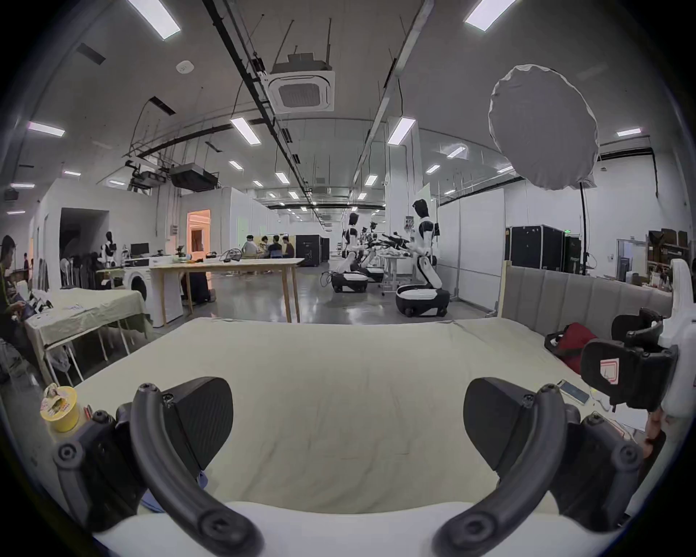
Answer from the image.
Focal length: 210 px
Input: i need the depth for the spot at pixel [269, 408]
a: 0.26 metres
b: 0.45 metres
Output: b: 0.45 metres
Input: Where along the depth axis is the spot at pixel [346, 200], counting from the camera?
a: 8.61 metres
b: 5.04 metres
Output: a: 8.61 metres
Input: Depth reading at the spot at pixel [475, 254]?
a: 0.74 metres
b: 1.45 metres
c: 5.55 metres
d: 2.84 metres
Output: d: 2.84 metres
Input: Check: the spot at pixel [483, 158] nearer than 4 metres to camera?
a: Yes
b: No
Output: b: No
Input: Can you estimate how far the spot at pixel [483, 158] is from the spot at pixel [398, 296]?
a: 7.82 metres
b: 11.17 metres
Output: a: 7.82 metres
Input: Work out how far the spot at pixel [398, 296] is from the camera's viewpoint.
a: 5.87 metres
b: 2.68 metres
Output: b: 2.68 metres
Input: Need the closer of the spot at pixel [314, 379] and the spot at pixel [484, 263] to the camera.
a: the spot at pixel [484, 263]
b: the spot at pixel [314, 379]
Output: b: the spot at pixel [314, 379]
